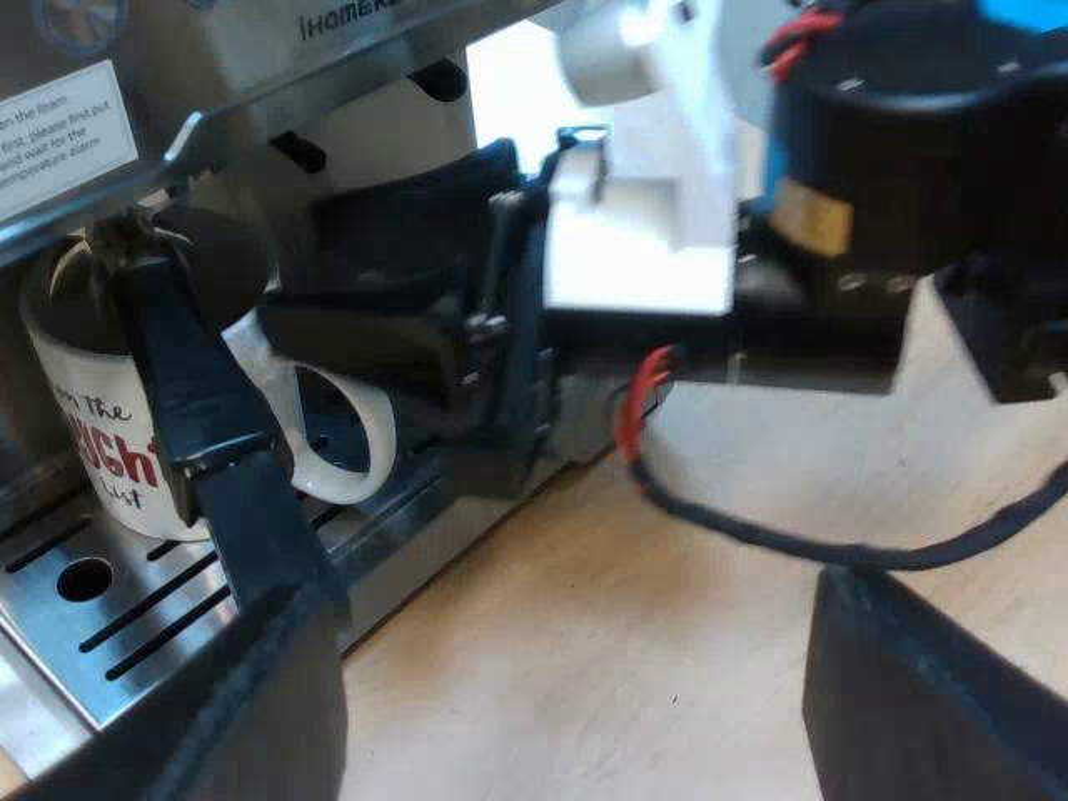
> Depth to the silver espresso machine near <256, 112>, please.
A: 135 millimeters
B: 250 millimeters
B
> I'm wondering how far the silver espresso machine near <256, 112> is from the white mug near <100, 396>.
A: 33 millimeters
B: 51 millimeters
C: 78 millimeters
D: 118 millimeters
D
